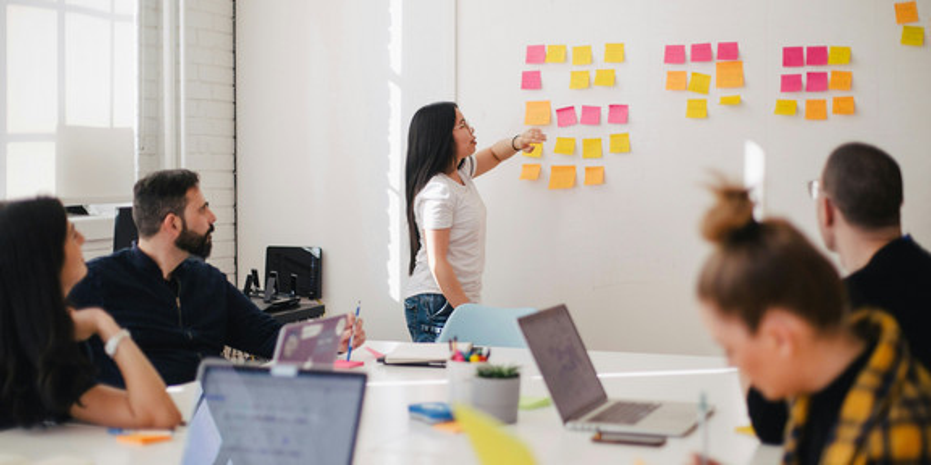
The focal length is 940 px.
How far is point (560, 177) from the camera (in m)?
4.164
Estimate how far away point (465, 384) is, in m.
2.049
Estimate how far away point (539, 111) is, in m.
4.188
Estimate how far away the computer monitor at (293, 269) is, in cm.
478.5
